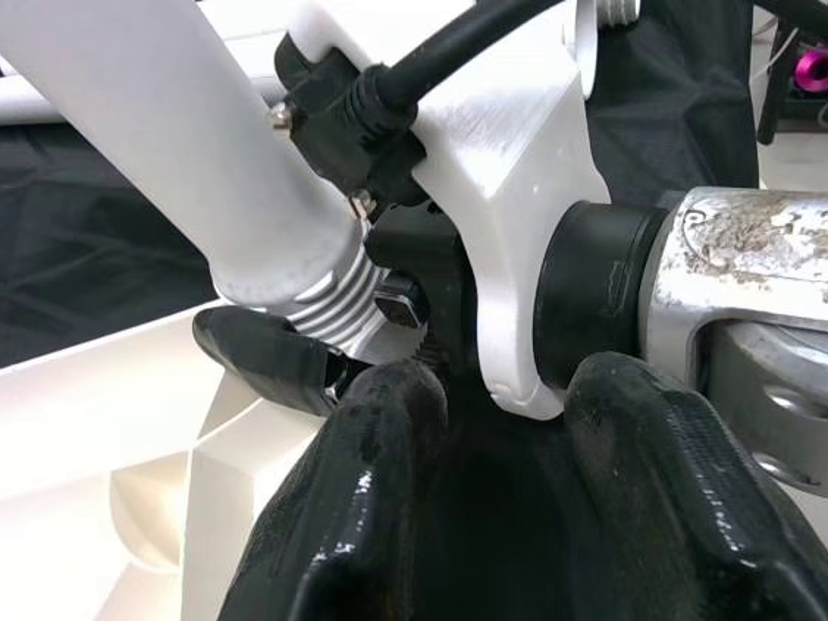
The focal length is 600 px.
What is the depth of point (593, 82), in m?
0.241
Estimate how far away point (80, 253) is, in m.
0.279
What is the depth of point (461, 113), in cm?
9.3
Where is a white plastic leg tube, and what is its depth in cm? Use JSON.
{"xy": [141, 74], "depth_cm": 9.3}
